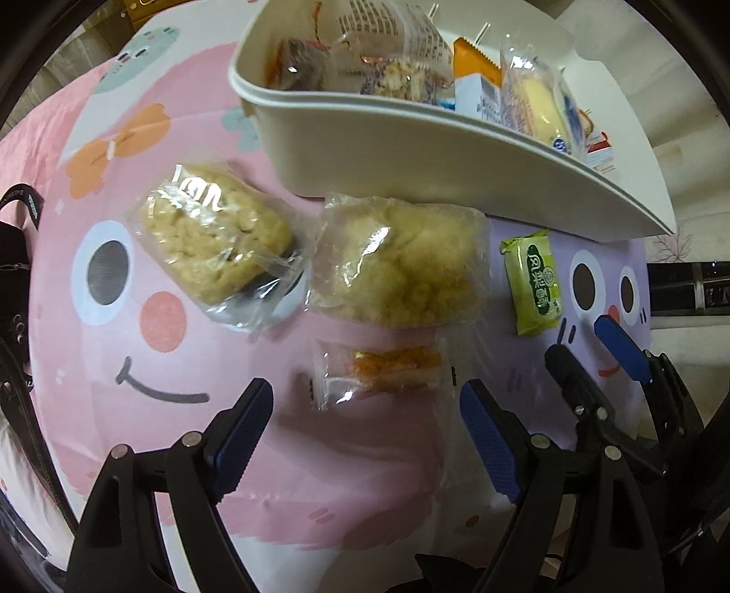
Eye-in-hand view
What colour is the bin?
White
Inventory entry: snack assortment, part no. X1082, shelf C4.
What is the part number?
The part number is X1082.
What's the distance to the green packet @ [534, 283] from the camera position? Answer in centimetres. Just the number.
15.1
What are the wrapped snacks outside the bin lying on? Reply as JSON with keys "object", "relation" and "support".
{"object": "wrapped snacks", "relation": "on", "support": "cloth printed with cartoon faces"}
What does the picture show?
Several wrapped snacks lie on a cloth printed with cartoon faces, beside a white bin holding more packets, with black gripper parts in the foreground.
